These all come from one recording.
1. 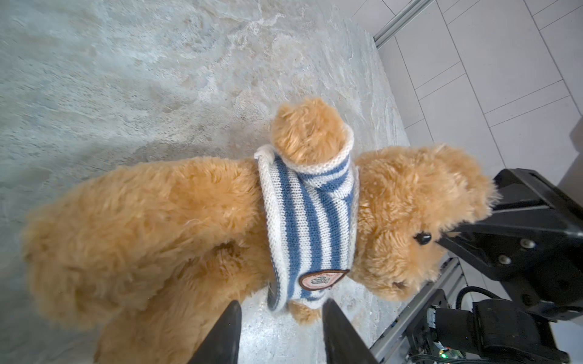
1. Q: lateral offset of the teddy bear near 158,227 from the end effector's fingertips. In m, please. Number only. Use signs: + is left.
+0.057
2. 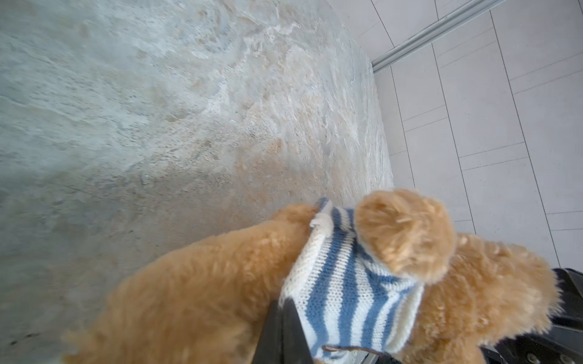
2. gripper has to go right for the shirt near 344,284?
yes
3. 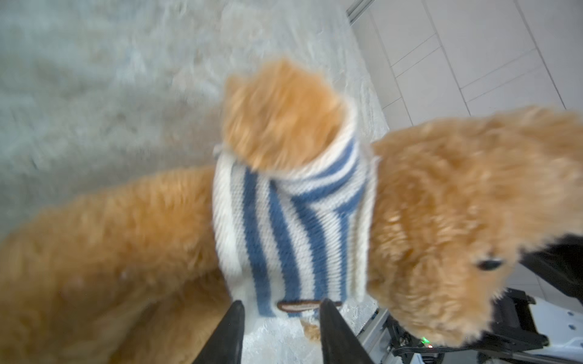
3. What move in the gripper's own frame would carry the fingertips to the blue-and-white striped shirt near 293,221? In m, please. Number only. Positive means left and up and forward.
(-0.007, +0.033, +0.020)
